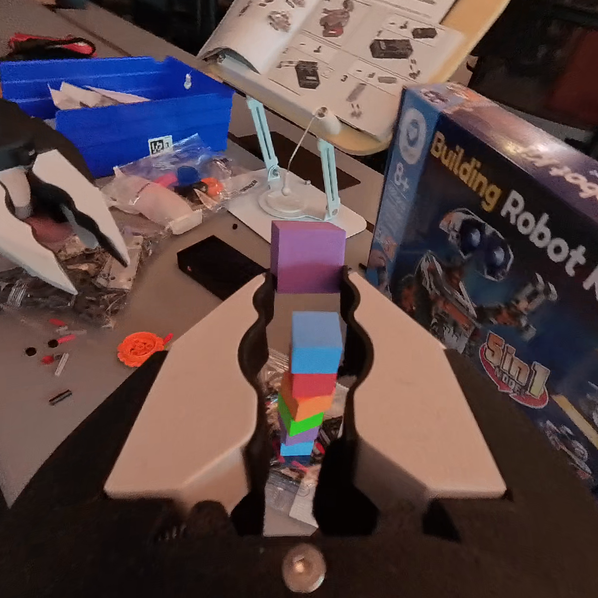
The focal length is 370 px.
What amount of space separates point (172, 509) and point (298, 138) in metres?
0.834

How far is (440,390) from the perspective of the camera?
0.265 ft

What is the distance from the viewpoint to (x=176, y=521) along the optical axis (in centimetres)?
6.2

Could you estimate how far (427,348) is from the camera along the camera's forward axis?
93 millimetres

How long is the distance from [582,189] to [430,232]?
127 mm

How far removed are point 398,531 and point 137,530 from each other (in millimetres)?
40

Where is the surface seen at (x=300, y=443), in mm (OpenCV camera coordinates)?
(2, 112, 281)

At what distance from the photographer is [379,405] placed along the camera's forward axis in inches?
3.05

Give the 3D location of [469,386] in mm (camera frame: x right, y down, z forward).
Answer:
(39, 20, 82)

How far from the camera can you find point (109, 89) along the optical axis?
27.47 inches

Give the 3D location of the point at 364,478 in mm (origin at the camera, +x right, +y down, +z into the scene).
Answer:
(13, 36, 72)

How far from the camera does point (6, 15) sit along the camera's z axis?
3.536 ft

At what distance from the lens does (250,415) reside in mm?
75

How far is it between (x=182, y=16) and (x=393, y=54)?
2.771 metres

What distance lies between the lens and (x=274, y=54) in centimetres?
45.2

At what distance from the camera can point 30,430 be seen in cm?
29.5

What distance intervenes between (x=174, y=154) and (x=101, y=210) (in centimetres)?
37.8
